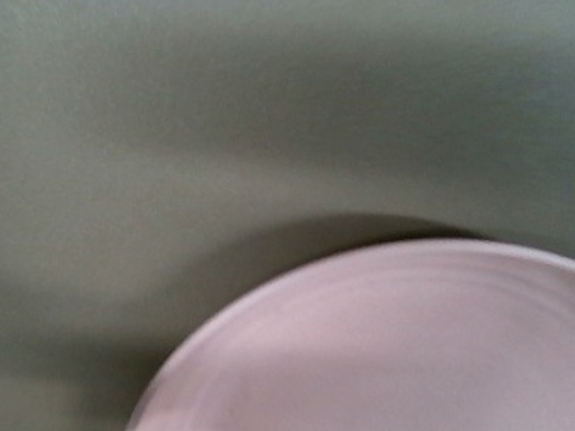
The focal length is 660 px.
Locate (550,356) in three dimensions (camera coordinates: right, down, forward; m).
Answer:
(0.086, 0.047, 0.224)

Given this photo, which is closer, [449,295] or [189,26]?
[189,26]

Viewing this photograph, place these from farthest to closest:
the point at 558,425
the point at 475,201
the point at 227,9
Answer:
the point at 558,425
the point at 475,201
the point at 227,9

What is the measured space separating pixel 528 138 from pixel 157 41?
111mm

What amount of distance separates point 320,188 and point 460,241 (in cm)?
4.4

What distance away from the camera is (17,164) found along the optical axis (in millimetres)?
197

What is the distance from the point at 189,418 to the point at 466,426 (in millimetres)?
97

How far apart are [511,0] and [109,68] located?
112 mm

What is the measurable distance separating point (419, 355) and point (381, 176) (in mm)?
62

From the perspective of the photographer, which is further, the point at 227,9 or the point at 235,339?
the point at 235,339

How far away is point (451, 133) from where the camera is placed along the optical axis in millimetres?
203

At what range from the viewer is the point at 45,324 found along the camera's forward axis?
214 mm

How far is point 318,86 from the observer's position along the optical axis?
0.645 ft

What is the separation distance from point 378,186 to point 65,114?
96mm

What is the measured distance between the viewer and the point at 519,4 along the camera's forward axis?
19.4cm

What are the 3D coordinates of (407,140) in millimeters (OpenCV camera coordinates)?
(35, -21, 203)

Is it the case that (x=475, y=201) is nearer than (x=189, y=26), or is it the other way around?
(x=189, y=26)

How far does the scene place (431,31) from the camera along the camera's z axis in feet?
0.637

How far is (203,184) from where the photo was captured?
0.667 feet

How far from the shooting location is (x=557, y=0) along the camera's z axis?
194mm

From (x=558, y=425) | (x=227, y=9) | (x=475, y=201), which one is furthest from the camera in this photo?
(x=558, y=425)

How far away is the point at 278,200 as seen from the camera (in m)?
0.206

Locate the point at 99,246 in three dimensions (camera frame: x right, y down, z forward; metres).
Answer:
(-0.060, 0.010, 0.207)
